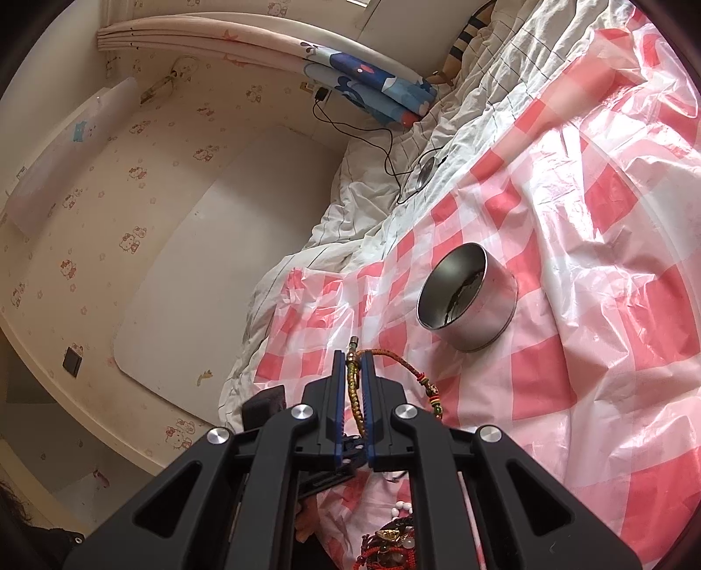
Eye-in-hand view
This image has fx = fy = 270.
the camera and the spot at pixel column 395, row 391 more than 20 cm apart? no
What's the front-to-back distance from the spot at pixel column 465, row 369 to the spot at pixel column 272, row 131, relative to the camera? 94.9 cm
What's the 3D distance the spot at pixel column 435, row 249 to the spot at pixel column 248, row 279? 73.7 cm
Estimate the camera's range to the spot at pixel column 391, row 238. 67.3 cm
